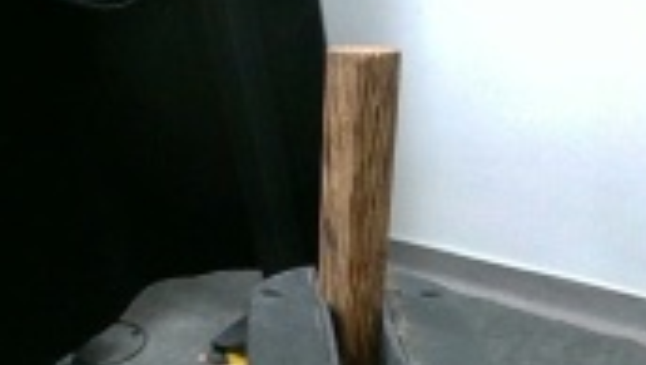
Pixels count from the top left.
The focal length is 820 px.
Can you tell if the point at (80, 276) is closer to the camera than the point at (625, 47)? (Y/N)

N

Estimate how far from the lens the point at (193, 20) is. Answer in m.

1.64

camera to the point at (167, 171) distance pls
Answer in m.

1.81

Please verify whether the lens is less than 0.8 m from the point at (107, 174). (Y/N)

N

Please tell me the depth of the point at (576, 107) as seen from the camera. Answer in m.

1.59

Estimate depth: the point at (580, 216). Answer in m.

1.68

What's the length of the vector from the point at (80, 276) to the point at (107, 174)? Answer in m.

0.23

